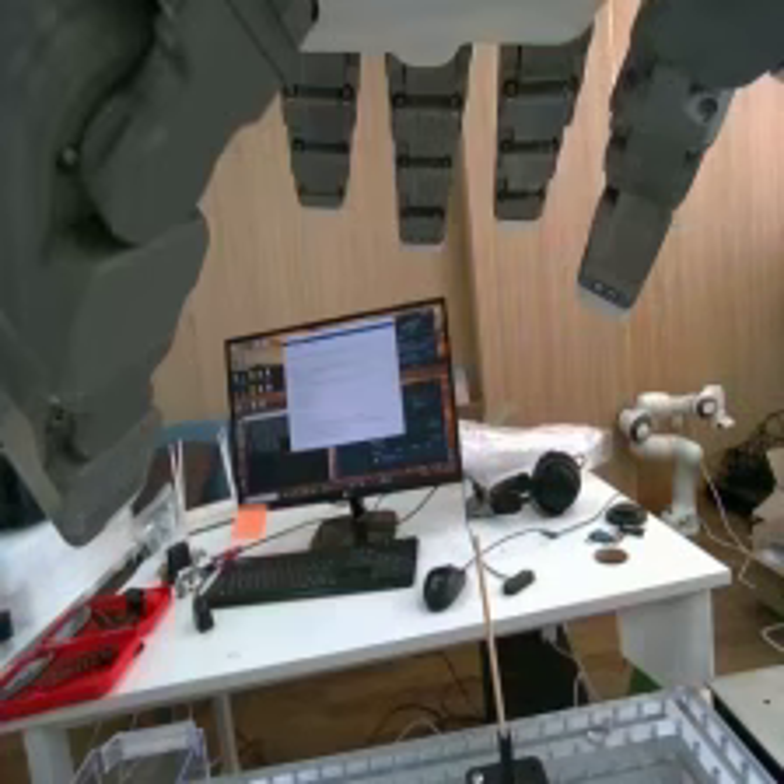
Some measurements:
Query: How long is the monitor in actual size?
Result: 52.5 centimeters
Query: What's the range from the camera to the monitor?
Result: 112.2 centimeters
